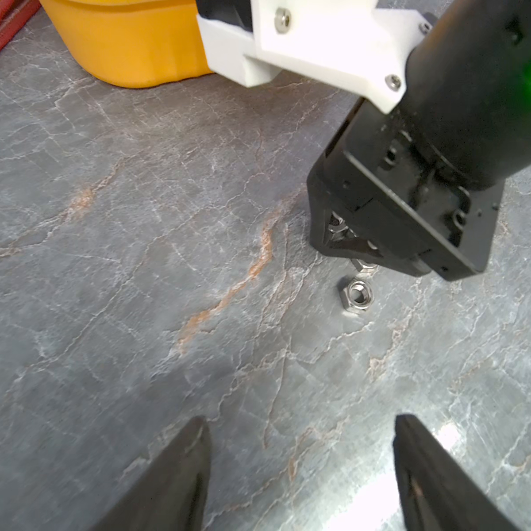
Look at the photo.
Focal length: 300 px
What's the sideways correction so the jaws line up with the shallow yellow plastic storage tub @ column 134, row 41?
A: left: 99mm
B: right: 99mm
A
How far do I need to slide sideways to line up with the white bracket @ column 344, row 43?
right: 15mm
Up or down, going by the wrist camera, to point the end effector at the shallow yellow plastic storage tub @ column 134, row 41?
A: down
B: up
B
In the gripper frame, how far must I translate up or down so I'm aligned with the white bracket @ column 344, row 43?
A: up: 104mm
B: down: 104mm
A
